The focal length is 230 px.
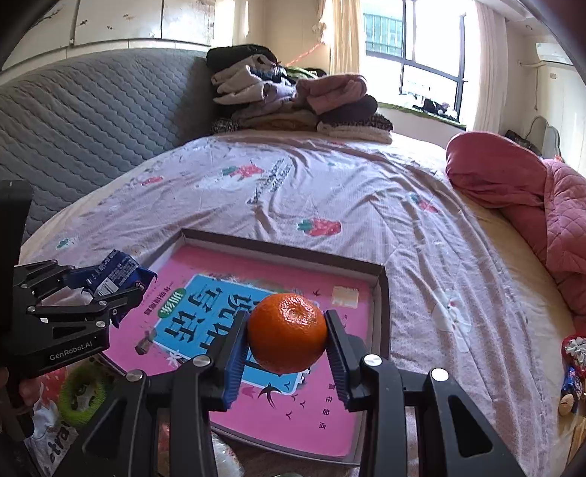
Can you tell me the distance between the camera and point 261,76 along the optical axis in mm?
1066

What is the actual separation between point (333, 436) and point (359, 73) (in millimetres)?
2644

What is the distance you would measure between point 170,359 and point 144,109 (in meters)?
1.010

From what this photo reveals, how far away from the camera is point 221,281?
0.279m

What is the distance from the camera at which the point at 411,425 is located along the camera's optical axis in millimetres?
131

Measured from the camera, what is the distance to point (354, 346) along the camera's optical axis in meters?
0.082

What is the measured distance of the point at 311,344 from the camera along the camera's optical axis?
9.2 cm

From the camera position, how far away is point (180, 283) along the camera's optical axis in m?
0.274

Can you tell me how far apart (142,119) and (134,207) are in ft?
1.953

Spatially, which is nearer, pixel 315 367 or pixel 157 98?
pixel 315 367

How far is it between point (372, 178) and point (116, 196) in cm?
68.7

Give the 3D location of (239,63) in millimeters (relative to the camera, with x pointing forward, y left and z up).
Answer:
(1022, 300, 1021)

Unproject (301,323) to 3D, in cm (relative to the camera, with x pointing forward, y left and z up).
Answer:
(9.6, -0.4, -3.7)

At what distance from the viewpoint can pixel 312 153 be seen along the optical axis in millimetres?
704

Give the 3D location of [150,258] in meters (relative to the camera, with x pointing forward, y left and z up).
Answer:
(0.272, 0.195, -0.024)

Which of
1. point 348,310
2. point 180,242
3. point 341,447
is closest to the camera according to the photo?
point 341,447

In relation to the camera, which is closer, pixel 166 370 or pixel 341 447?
pixel 341 447

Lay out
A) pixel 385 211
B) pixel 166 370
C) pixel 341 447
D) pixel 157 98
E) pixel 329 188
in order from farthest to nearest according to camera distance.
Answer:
pixel 157 98, pixel 329 188, pixel 385 211, pixel 166 370, pixel 341 447

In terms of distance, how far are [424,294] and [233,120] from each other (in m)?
1.275

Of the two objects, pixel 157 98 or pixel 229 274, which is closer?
pixel 229 274

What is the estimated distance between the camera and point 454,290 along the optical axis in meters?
0.266

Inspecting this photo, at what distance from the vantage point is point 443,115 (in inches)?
81.28

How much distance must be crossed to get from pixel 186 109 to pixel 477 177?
1279 millimetres
